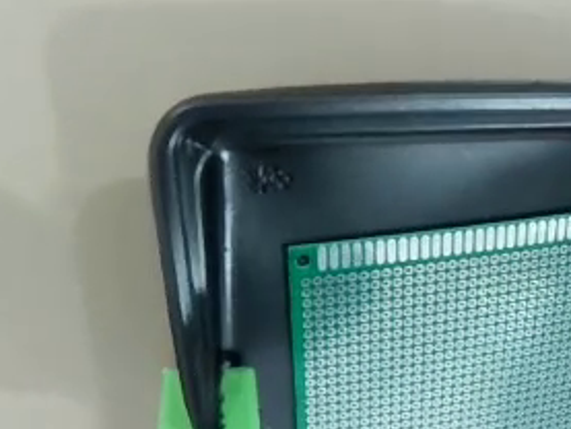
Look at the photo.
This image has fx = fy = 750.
Not the pixel distance, the real one: how far is the surface at (522,267) from the surface at (452,403) (m)? No need to be exact.
0.03 metres

What's the z-distance of the BCB at (458,374) from the camera (m)? No need to be exact.
0.16 metres

If I'm looking through this camera, how far away is the surface at (320,5) (m)? No need to be exact.
0.14 metres

From the viewpoint of this shot, is the surface at (446,170) under 0.3 metres away? True or false?
True

